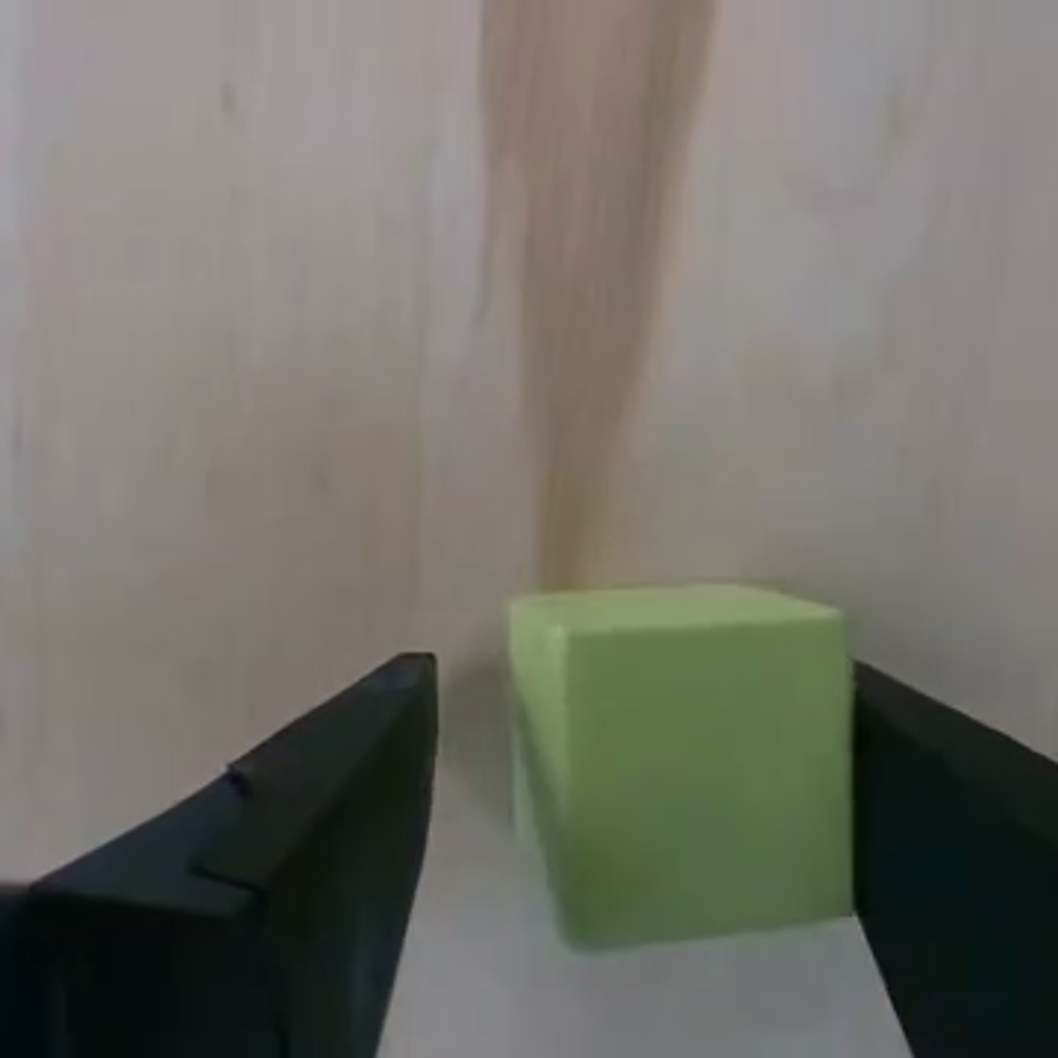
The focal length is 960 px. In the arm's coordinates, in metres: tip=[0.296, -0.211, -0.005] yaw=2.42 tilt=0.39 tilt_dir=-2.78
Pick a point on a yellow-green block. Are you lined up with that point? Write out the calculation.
Yellow-green block: at (686, 680)
Where the gripper would land: (641, 703)
Offset right in the image ≈ -0.005 m (as if seen from straight overhead; perspective puts the point's pixel right of the landing spot)
Offset up in the image ≈ 0.007 m
Image right, in the arm's axes = (cos(yaw), sin(yaw)) = (cos(2.42), sin(2.42)) = (-0.751, 0.661)
Image up, in the arm's axes = (-sin(yaw), cos(yaw)) = (-0.661, -0.751)
Move = offset right × image right + offset up × image up = -0.005 × (-0.751, 0.661) + 0.007 × (-0.661, -0.751) = (-0.001, -0.009) m
Target = tip + move = (0.296, -0.211) + (-0.001, -0.009) = (0.295, -0.220) m
Length of the move = √((-0.001)² + (-0.009)²) = 0.009 m
Lined up (within 0.02 m)? 0.009 < 0.02, so yes
